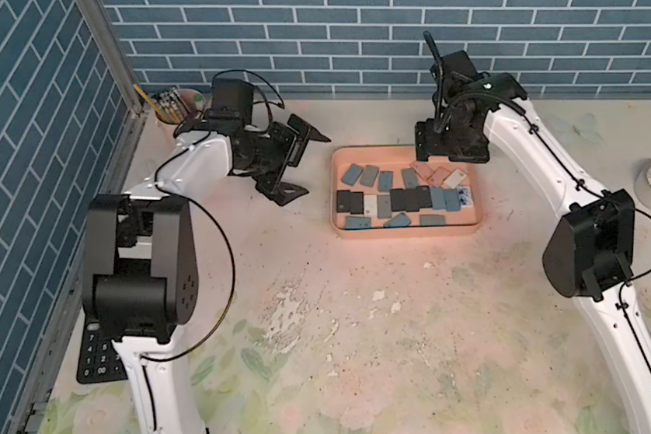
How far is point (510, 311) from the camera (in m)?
0.93
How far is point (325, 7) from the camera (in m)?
1.10
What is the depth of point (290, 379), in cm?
86.1
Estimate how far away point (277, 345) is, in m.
0.90
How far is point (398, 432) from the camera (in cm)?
81.6
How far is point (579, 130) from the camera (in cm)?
118.6
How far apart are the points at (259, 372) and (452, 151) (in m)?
0.45
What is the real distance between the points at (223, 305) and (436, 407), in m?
0.38
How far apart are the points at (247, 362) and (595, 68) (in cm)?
89.5
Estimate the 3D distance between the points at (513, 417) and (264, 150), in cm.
53.4
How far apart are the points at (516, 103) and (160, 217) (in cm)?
45.5
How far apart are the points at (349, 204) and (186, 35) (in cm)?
47.7
